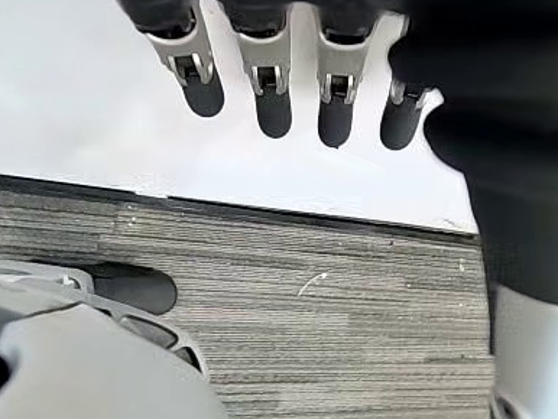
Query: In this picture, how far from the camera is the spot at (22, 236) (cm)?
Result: Roughly 54.6 centimetres.
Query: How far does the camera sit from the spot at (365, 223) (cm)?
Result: Close to 67.0 centimetres.
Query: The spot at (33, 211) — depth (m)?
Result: The spot at (33, 211) sits about 0.553 metres away.
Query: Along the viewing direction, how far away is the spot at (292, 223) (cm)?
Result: Maybe 64.1 centimetres.
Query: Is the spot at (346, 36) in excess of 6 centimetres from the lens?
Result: Yes
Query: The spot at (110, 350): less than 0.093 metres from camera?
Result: No
